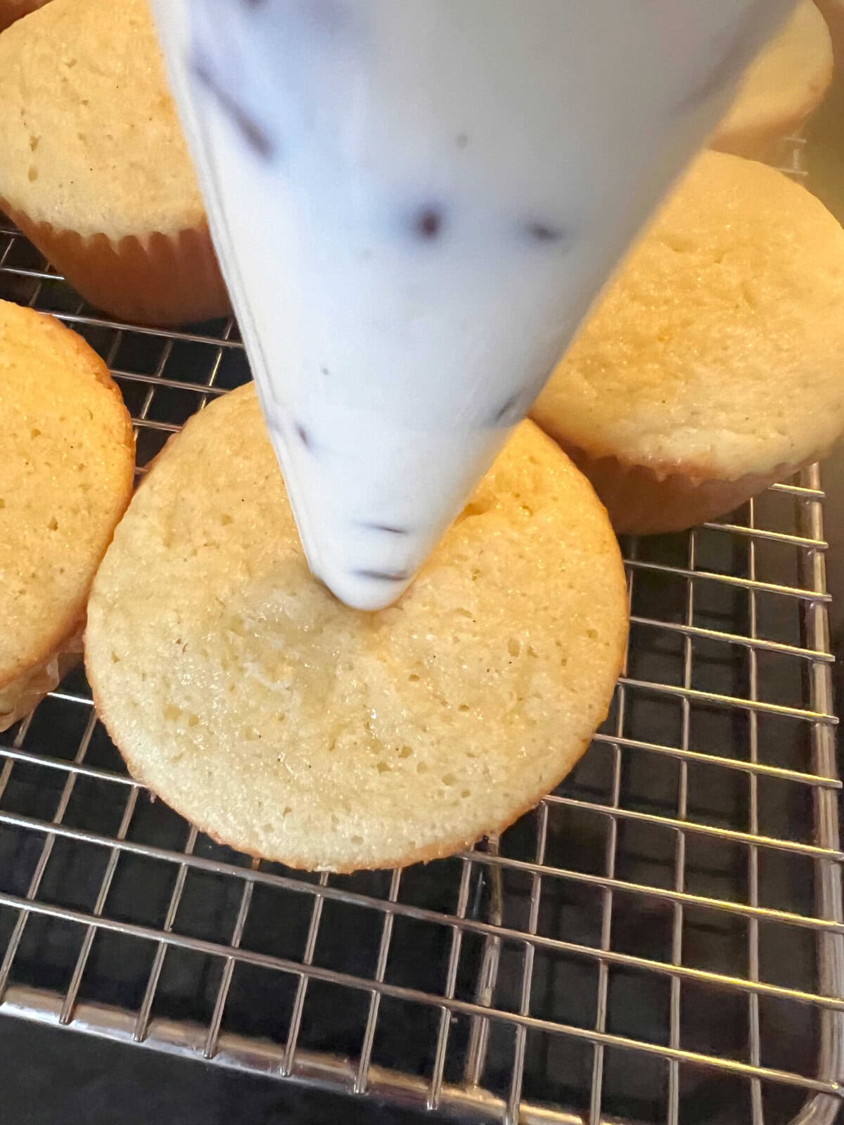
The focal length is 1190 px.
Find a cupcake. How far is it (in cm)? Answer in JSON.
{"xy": [347, 678], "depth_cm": 15.4}
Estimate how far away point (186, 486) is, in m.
0.169
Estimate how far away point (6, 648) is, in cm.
16.3
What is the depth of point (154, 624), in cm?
15.7
